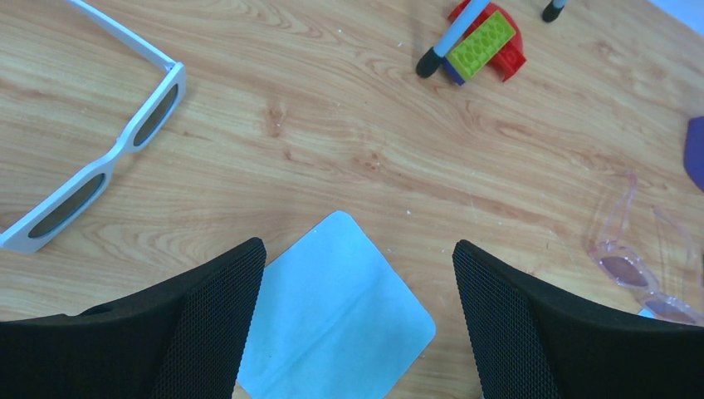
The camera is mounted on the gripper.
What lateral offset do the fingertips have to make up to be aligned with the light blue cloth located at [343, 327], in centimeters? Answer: Best guess: 1.1 centimeters to the left.
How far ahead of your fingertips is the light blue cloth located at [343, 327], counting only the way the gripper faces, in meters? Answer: 0.022 meters along the approach axis.
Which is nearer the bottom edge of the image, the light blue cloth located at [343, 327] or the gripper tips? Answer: The light blue cloth located at [343, 327] is closer to the bottom edge than the gripper tips.
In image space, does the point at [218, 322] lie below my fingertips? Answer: Yes.
